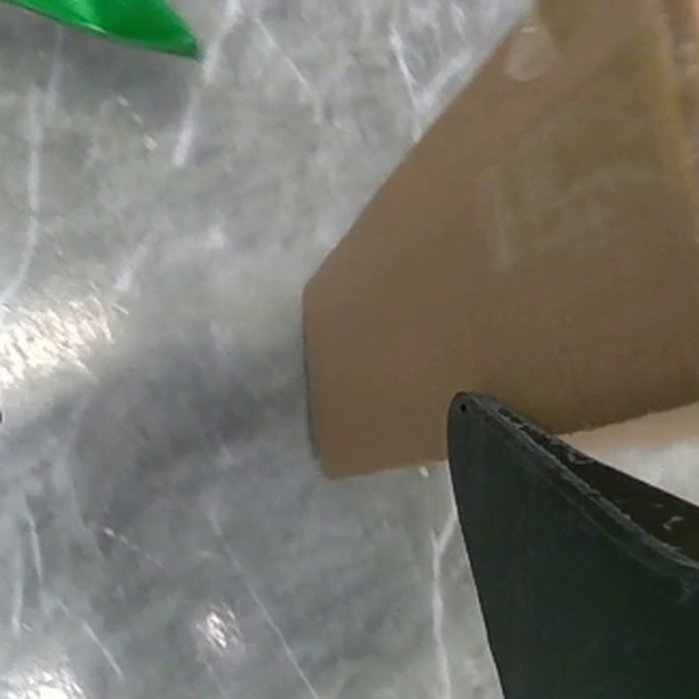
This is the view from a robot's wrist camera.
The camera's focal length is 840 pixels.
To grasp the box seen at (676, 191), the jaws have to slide right.
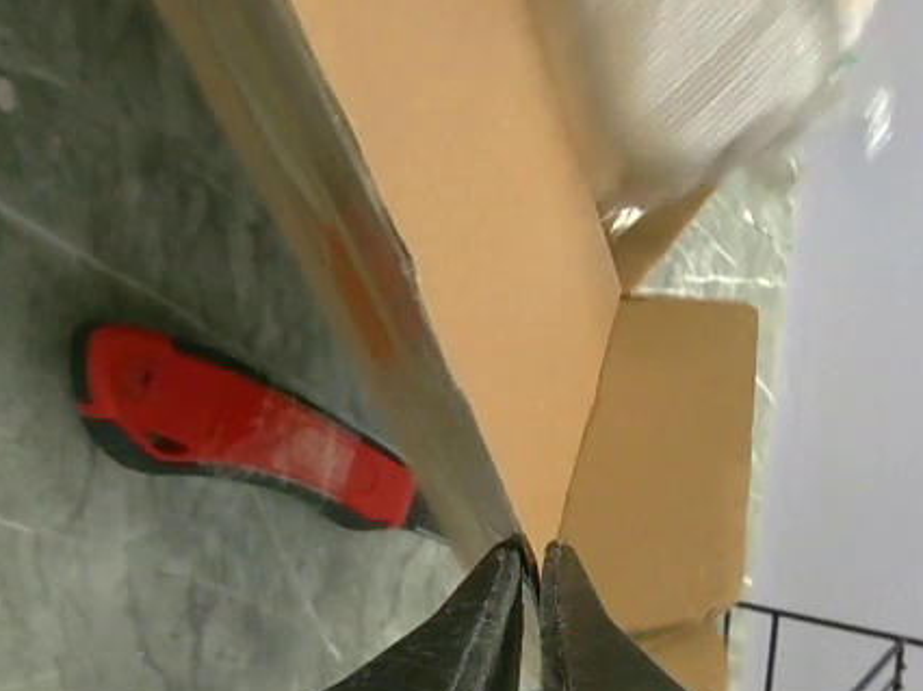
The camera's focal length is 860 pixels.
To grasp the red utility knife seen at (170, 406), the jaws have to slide left.
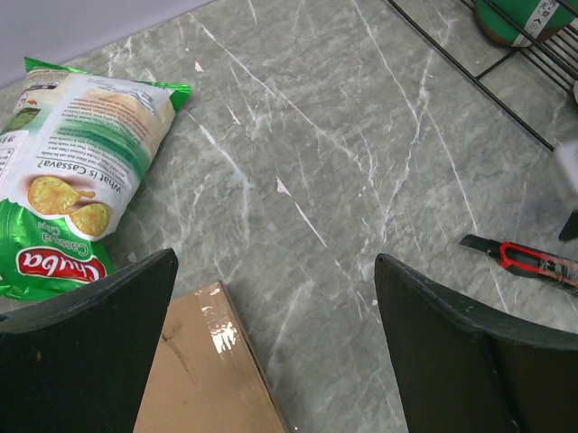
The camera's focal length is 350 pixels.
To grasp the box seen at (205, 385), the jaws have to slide left.
